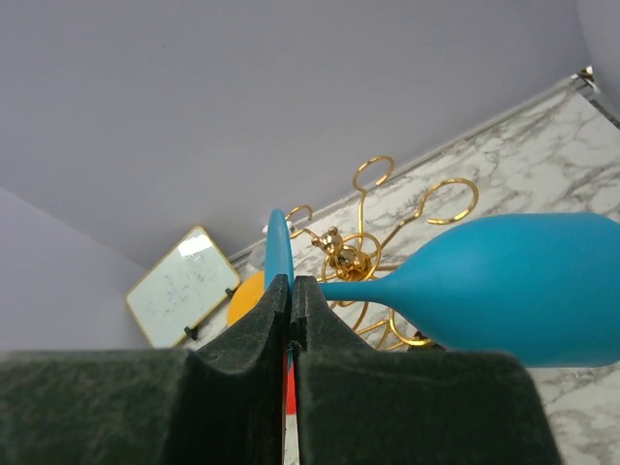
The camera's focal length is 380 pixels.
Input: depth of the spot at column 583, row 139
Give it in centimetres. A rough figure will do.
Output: 63 centimetres.
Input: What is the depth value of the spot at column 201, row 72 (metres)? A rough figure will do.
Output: 0.73 metres.
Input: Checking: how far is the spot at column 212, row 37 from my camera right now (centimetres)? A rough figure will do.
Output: 68 centimetres.
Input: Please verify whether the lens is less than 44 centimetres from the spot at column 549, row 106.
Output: No.
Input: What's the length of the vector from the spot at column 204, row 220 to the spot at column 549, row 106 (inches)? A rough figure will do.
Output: 32 inches.
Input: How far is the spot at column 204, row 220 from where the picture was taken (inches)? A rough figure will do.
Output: 40 inches.
